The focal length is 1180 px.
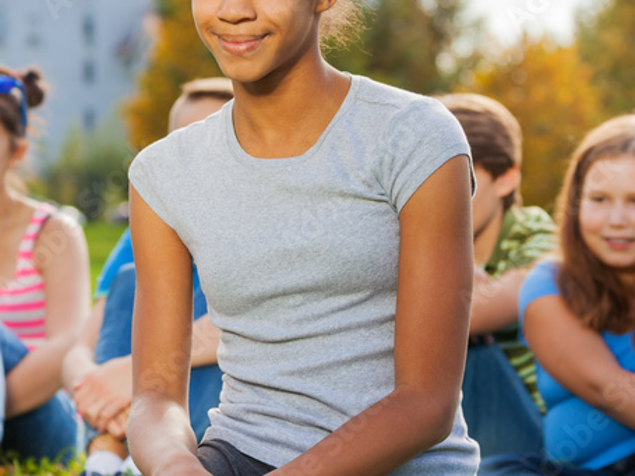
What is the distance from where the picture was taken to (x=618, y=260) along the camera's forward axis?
4114 millimetres

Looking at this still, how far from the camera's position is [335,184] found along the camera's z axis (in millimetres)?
2266

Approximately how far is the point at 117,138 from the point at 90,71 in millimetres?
8905

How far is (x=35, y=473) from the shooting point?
413cm

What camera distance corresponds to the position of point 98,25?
150 ft

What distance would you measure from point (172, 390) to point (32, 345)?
2362 mm

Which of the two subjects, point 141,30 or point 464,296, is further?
point 141,30

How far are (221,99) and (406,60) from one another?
65.4 ft

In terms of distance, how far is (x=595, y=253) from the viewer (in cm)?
414

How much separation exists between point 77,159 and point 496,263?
31886mm

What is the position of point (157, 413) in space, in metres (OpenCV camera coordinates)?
(-0.32, 0.35, 2.36)

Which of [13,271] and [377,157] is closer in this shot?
[377,157]

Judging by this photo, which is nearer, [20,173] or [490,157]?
[490,157]

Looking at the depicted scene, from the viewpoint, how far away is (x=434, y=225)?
85.8 inches

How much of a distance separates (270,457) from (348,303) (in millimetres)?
340

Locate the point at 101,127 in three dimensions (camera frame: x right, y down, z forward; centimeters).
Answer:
(-792, -404, 4260)

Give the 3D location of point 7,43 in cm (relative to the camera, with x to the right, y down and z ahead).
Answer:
(-1244, -780, 4634)

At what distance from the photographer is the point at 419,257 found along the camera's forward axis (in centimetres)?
218

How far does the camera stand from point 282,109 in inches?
92.7

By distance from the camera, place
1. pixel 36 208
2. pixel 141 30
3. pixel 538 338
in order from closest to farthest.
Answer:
1. pixel 538 338
2. pixel 36 208
3. pixel 141 30

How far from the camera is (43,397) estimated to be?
429 centimetres

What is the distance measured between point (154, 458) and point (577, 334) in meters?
2.13

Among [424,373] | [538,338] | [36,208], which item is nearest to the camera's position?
[424,373]
